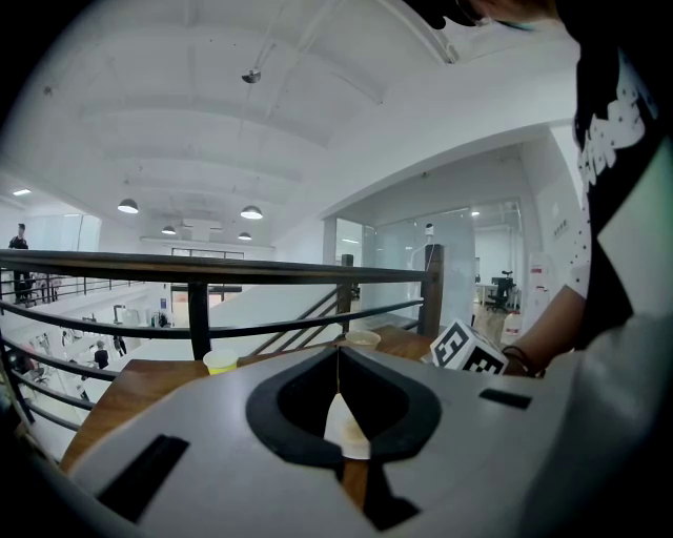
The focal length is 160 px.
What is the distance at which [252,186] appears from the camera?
13.046 ft

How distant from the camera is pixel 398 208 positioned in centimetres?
364.6

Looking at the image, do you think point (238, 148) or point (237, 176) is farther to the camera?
point (237, 176)

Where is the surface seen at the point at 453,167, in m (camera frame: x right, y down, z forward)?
(2.122, -1.819, 2.164)

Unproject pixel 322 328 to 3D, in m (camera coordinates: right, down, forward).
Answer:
(-0.202, 0.927, 2.364)

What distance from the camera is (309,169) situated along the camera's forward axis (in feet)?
11.862

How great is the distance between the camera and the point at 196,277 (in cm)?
38.6

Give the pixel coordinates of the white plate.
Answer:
(347, 432)

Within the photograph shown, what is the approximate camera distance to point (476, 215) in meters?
2.484

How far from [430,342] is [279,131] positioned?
3.815m

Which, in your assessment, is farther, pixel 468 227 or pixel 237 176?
pixel 237 176

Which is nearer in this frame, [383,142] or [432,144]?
[432,144]

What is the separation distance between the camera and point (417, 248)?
3445 mm

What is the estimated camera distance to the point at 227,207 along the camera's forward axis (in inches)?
175.84

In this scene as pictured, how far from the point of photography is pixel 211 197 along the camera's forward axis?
3.856 meters

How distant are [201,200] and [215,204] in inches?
18.30

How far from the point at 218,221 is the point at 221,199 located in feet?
3.121

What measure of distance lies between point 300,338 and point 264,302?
0.752 meters
